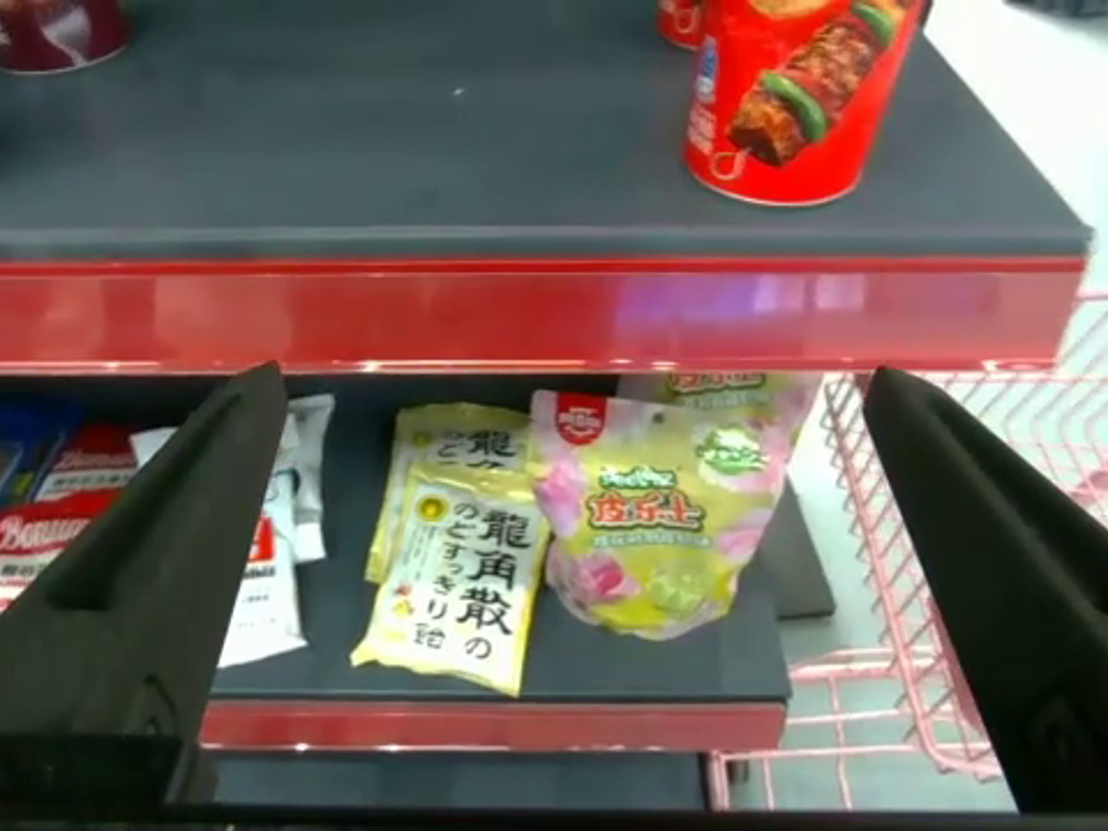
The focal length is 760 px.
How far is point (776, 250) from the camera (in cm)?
25.3
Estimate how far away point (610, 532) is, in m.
0.54
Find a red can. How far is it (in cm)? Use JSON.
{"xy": [802, 58], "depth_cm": 23.1}
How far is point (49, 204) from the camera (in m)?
0.28
